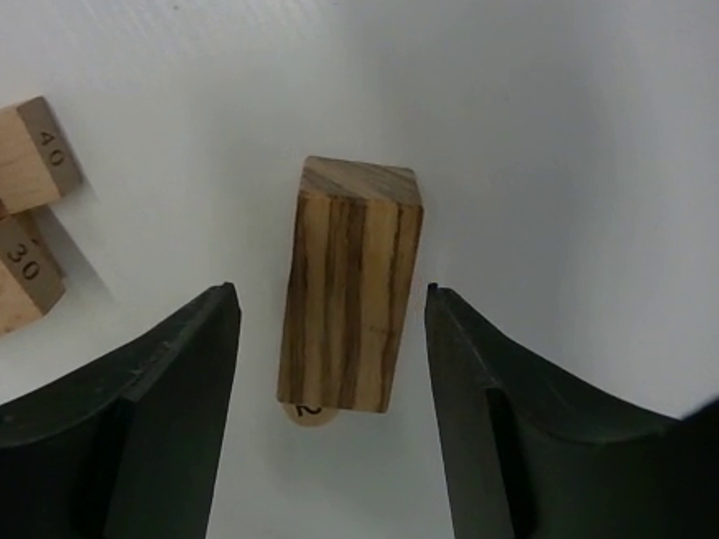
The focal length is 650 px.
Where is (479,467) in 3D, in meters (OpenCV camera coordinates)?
(0.015, 0.025, 0.083)

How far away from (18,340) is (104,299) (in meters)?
0.03

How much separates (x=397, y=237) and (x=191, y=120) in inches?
2.50

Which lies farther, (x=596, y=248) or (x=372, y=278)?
(x=596, y=248)

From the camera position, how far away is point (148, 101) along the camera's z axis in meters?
0.16

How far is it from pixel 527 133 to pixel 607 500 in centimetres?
13.2

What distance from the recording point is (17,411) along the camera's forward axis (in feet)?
0.27

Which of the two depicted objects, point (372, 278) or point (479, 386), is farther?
point (372, 278)

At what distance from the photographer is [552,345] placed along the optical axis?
7.75 inches

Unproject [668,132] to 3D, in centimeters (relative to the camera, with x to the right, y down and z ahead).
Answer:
(8.1, -3.6, 16.7)

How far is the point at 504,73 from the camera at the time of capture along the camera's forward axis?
0.16 m

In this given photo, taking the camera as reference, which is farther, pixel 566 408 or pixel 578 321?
pixel 578 321

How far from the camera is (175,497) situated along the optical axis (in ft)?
0.32

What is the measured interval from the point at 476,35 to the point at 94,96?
0.10m

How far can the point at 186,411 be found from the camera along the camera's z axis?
4.09 inches

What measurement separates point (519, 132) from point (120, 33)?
104 millimetres

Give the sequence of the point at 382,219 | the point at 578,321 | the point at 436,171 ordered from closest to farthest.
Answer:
the point at 382,219, the point at 436,171, the point at 578,321

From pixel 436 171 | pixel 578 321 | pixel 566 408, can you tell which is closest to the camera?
pixel 566 408

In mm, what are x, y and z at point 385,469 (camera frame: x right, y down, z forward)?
(9, 66, 219)

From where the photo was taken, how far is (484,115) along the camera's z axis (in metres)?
0.17

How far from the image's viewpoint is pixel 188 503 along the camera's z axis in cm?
10.5

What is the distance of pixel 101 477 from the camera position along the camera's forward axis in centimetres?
7.1
